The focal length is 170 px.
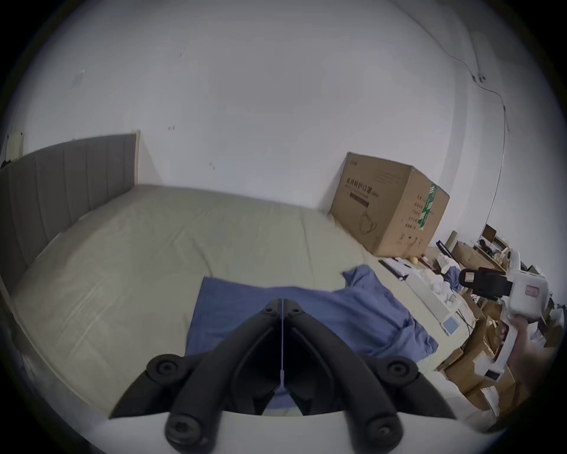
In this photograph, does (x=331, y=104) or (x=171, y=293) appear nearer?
(x=171, y=293)

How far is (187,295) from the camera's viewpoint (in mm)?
337

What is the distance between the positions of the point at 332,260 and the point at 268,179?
2.355 feet

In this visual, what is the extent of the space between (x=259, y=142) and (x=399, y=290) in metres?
1.120

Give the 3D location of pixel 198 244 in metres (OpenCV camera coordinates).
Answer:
(-0.290, 0.057, 0.521)

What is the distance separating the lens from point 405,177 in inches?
24.99

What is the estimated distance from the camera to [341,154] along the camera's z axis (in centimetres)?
112.0

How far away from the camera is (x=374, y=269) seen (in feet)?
2.191

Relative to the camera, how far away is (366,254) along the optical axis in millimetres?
787

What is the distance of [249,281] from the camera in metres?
0.442

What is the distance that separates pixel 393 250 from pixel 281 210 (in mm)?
711

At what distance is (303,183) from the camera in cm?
117.5

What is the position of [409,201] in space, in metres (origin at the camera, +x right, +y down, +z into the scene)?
(0.622, -0.132, 0.674)

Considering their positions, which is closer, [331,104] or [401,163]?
[401,163]

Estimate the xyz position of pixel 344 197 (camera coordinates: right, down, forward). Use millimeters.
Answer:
(434, -216, 1132)

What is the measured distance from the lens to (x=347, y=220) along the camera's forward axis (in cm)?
107.9

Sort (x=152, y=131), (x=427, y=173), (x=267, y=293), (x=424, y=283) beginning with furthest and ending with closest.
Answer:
(x=427, y=173) > (x=152, y=131) > (x=424, y=283) > (x=267, y=293)

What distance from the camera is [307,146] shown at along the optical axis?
105.3 cm

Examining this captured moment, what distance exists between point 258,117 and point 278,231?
2.422 feet

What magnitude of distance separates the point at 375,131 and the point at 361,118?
0.554 ft

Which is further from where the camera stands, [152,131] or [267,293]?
[152,131]

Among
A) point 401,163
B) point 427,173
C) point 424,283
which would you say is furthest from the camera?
point 427,173

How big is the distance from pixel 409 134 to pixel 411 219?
99.6 cm
